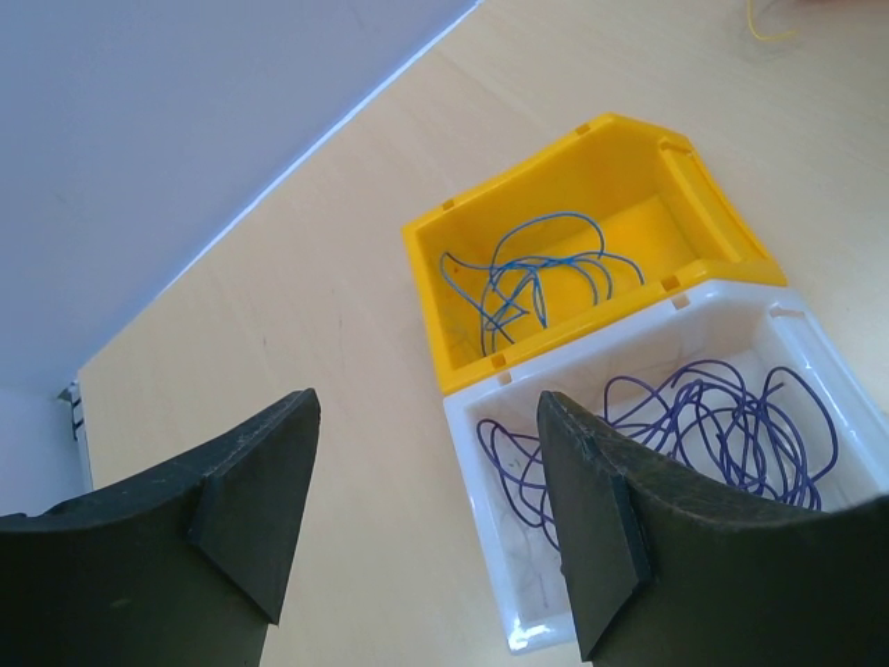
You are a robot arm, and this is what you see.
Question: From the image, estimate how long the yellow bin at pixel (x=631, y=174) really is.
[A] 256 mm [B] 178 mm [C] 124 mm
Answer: B

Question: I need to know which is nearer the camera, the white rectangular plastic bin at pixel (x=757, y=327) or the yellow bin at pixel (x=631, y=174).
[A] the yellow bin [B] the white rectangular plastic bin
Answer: B

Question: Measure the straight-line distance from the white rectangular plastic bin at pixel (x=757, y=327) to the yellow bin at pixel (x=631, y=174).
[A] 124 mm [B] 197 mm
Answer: A

